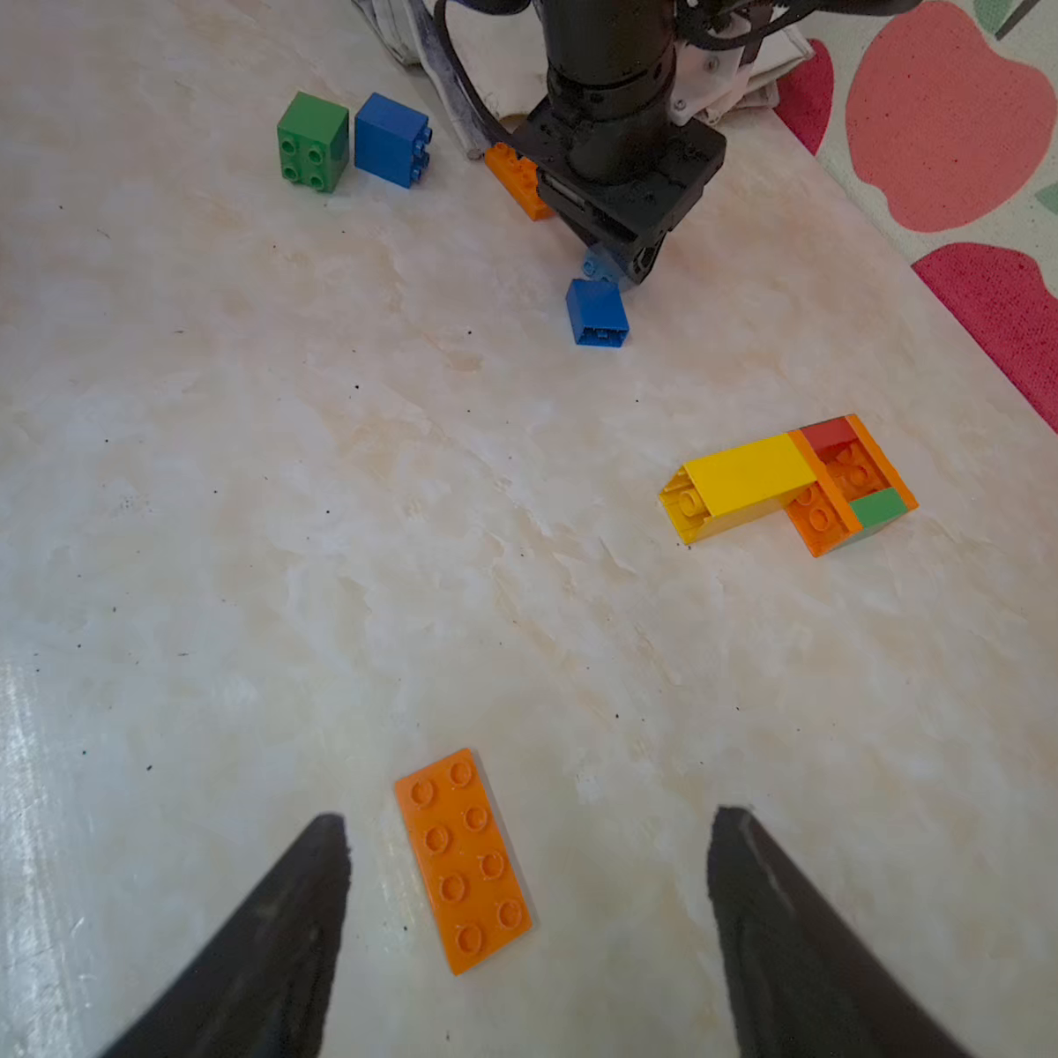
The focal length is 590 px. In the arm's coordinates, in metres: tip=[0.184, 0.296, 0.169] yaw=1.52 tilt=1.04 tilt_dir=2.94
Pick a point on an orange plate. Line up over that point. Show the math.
Orange plate: pixel (464, 860)
Spot straight below the gripper: (421, 881)
Offset right in the picture ≈ 0.015 m
Offset up in the picture ≈ 0.007 m
Picture right, in the arm's axes = (cos(yaw), sin(yaw)) = (cos(1.52), sin(1.52)) = (0.051, 0.999)
Picture up, in the arm's axes = (-sin(yaw), cos(yaw)) = (-0.999, 0.051)
Move = offset right × picture right + offset up × picture up = 0.015 × (0.051, 0.999) + 0.007 × (-0.999, 0.051) = (-0.006, 0.015) m
New position = tip + move = (0.184, 0.296) + (-0.006, 0.015) = (0.178, 0.311) m
Distance to move = √((-0.006)² + 0.015²) = 0.016 m
Lined up before the move (within 0.02 m)? 0.016 < 0.02, so yes
